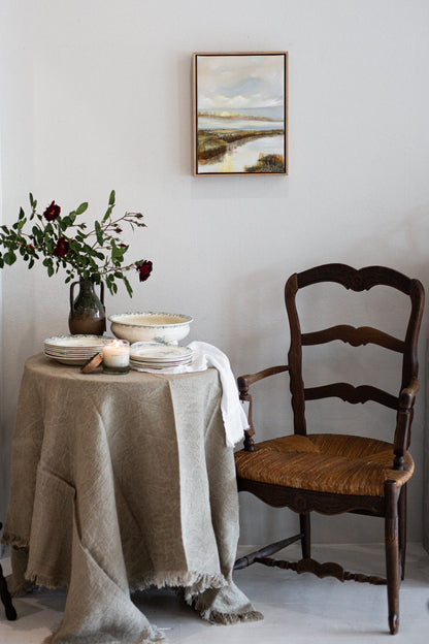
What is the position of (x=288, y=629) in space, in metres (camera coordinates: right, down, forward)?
(0.22, 0.93, 2.23)

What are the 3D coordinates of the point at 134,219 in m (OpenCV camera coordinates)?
(-0.30, -0.39, 2.77)

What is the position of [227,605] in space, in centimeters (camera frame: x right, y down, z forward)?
(4, 88, 229)

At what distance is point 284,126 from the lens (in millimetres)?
2709

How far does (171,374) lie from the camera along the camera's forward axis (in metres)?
2.19

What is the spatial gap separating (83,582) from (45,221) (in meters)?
1.34

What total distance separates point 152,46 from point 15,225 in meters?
0.90

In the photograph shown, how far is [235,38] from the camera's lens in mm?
2701

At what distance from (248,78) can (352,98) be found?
40 cm

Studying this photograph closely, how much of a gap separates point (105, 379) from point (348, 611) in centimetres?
108

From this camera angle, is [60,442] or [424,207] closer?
[60,442]

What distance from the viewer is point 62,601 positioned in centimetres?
241

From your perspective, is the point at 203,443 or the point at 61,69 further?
the point at 61,69

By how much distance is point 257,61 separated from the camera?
2.68m

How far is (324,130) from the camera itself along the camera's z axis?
2742 mm

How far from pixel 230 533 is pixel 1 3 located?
6.61 ft

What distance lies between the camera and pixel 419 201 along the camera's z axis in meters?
2.78

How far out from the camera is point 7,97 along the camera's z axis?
270 centimetres

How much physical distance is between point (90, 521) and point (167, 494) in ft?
0.75

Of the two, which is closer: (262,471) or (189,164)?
(262,471)

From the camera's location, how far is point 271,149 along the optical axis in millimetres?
2721
